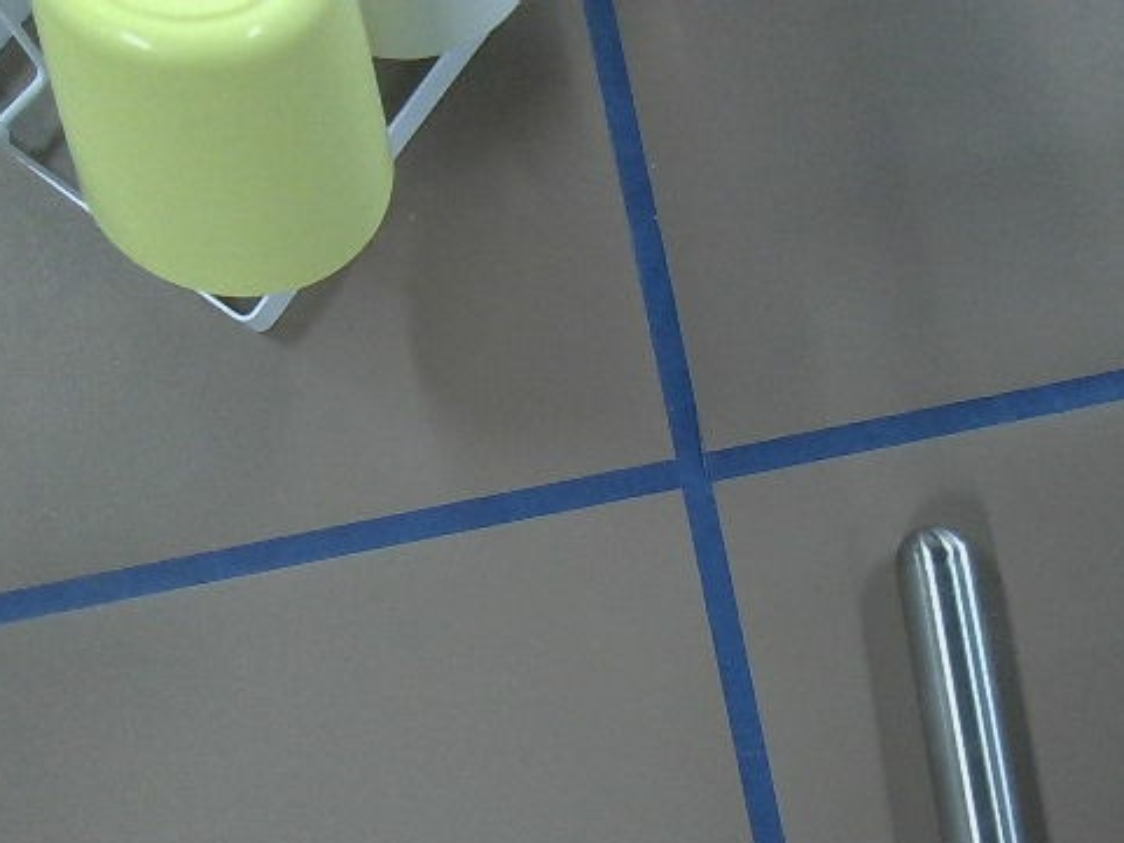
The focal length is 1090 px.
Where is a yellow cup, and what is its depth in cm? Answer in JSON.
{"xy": [216, 127], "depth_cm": 22.3}
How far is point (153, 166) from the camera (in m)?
0.231
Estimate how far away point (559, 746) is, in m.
0.350
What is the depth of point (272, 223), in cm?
25.0
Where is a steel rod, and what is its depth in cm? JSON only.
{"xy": [975, 820], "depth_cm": 33.4}
